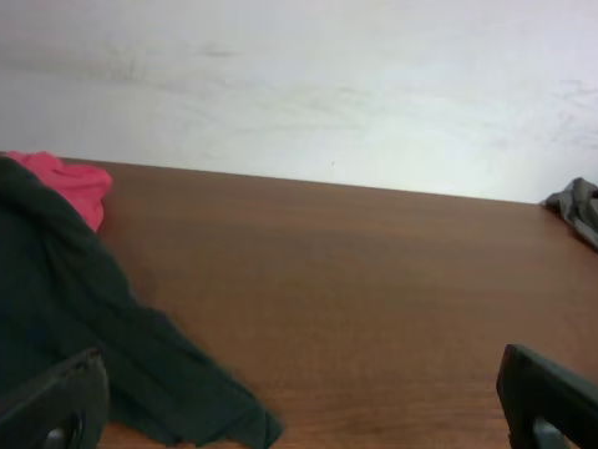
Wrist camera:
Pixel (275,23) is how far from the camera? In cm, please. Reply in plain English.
52.1 cm.
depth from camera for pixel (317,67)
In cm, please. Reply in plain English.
55.3 cm.
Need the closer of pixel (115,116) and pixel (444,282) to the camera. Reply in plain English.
Pixel (444,282) is nearer the lens.
